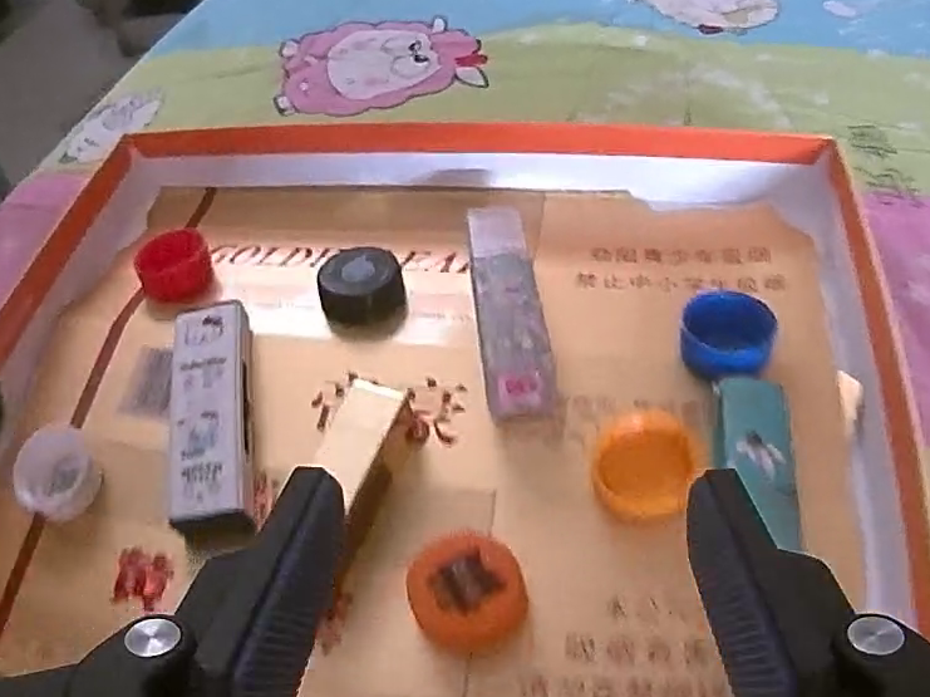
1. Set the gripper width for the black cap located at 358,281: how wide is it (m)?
Maybe 0.029 m.
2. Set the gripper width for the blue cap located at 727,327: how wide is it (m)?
Maybe 0.030 m.
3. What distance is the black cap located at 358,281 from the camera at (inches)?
It's roughly 10.0 in from the lens.
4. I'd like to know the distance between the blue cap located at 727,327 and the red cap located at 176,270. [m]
About 0.194 m, straight-line.
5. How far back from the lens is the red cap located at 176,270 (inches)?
It's 10.4 in away.
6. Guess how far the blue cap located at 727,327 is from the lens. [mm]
Estimated at 235 mm.
